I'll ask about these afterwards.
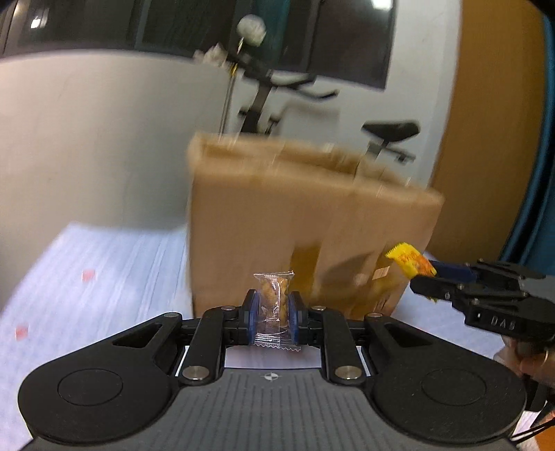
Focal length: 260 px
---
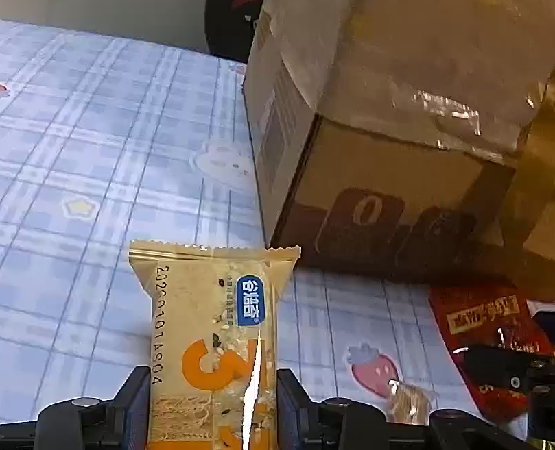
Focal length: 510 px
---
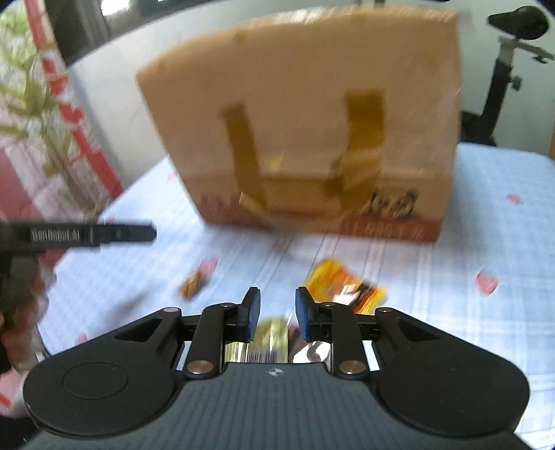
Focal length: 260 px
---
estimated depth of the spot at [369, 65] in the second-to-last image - 19.1 cm.
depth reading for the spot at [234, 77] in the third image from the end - 137.4 cm.
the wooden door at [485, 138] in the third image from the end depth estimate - 49.2 cm.
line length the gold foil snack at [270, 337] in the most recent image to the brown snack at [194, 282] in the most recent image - 10.9 cm.
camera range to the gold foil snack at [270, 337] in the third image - 19.5 cm.
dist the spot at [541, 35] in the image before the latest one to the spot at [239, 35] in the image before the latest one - 118.9 cm.
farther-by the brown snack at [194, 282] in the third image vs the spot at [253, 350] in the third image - 7.4 cm.
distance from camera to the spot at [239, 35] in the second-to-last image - 127.8 cm.
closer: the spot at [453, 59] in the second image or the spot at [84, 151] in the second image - The spot at [453, 59] in the second image.
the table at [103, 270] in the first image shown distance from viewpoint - 36.7 cm.
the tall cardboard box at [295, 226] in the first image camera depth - 23.2 cm.
